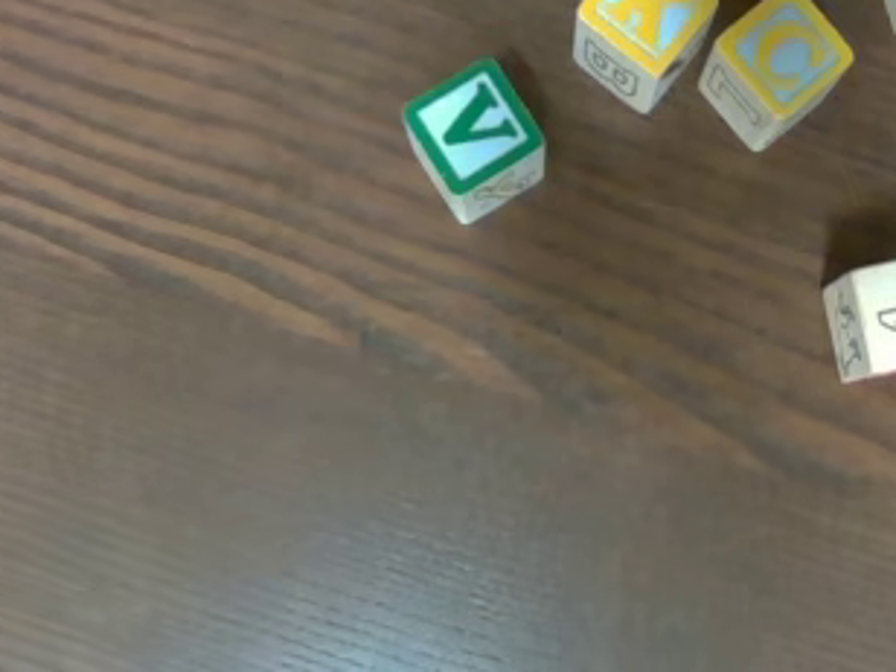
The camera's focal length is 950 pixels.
The cube seen at column 778, row 62 — how wide is it in reality?
=> 39 millimeters
what depth is the pale block seen at column 894, row 306 at
=> 265 millimeters
Report the depth value at the cube seen at column 778, row 62.
=> 265 millimeters
